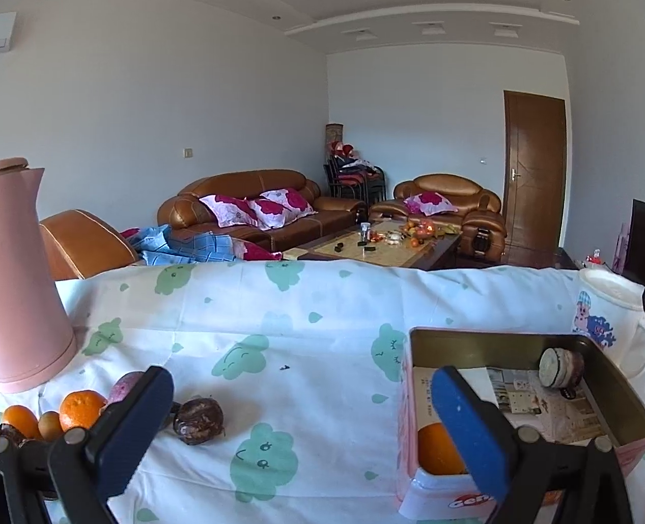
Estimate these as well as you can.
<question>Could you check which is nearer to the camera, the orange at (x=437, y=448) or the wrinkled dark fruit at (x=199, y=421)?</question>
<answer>orange</answer>
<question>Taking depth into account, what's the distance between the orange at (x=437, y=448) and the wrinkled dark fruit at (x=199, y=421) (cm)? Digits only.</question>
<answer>15</answer>
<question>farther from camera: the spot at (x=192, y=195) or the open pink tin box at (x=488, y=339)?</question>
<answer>spot at (x=192, y=195)</answer>
